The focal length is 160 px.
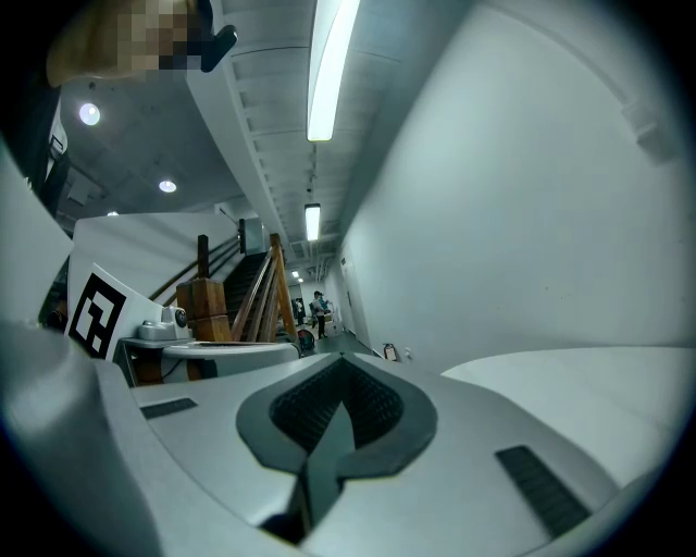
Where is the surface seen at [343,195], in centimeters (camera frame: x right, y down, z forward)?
(-6.5, -115.9, 214.0)

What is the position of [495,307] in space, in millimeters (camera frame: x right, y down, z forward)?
(635, 123, 565)

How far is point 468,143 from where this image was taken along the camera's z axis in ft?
1.545

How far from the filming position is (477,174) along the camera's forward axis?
495 millimetres

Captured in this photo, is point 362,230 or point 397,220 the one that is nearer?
point 397,220

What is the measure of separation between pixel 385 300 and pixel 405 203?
91.1cm

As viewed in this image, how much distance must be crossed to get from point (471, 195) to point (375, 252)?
3.490ft

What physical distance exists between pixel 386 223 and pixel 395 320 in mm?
864

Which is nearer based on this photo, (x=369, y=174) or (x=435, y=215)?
(x=435, y=215)

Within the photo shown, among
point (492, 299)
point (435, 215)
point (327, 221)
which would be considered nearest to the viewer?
point (492, 299)

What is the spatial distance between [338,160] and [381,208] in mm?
803

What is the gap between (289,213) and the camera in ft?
7.581

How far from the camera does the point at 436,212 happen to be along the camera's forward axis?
79.2 cm

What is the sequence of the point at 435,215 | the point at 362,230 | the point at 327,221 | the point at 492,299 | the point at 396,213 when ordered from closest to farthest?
the point at 492,299, the point at 435,215, the point at 396,213, the point at 362,230, the point at 327,221

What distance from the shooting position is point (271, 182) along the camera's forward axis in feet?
5.401

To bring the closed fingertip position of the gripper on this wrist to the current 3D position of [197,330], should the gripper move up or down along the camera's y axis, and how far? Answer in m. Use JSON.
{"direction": "down", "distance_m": 0.150}

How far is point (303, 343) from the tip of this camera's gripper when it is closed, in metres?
3.461

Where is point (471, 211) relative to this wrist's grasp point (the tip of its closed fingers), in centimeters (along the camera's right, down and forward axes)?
(54.3, -34.4, 48.1)

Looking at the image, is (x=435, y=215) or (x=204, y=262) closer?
(x=435, y=215)

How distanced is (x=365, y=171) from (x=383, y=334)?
5.611 feet

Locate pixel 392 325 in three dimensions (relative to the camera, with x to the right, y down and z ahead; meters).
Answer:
(0.429, 0.458, 1.537)

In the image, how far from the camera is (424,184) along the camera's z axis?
0.813 meters

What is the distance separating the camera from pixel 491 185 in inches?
18.09

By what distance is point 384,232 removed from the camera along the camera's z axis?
136.6 centimetres

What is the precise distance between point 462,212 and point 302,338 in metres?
3.338

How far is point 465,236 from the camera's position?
0.652 metres

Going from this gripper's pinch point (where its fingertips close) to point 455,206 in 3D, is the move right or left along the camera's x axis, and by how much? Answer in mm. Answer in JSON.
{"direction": "right", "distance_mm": 515}
